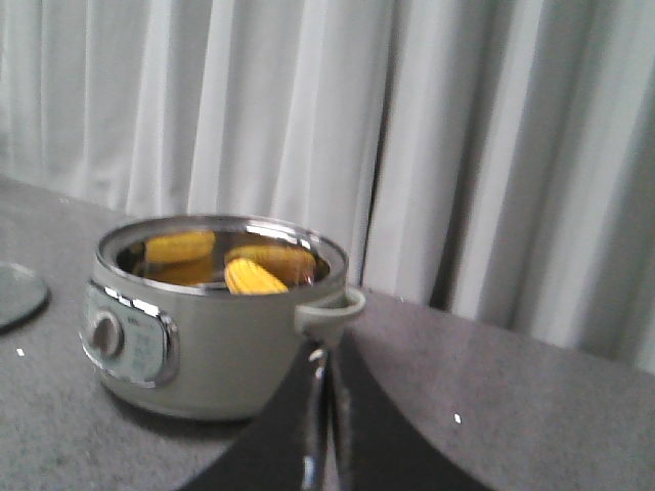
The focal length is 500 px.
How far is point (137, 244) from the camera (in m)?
0.524
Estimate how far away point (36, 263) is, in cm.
73.4
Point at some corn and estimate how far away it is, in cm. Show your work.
Pixel: (247, 278)
Edges: (225, 276), (274, 276)
Size in pixels = 274 − 225 = 49 px
Real size ≈ 5.4 cm
Distance = focal length × real size / size in pixels = 500 × 5.4 / 49 = 55.1 cm
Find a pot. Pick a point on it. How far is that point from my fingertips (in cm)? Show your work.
Where the fingertips would meet: pixel (334, 370), depth ≈ 11.7 cm
Pot: pixel (180, 347), depth ≈ 39.0 cm
Ahead = object depth − fingertip depth = 39.0 − 11.7 = 27.3 cm
Right of the fingertips ≈ -11.8 cm
Down from the fingertips ≈ 5.6 cm
Distance = √(ahead² + right² + down²) = √(27.3² + (-11.8)² + 5.6²) = 30.3 cm
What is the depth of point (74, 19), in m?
1.002
